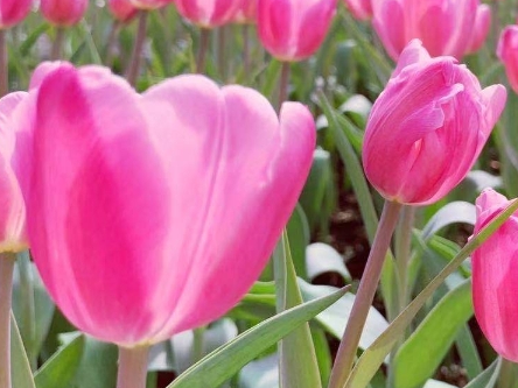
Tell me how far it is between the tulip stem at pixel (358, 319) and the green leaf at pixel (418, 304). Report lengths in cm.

approximately 5.0 cm

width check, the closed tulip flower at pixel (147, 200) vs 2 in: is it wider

yes

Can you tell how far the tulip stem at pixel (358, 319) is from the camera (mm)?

approximately 477 mm

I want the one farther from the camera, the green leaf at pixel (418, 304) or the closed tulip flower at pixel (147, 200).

the green leaf

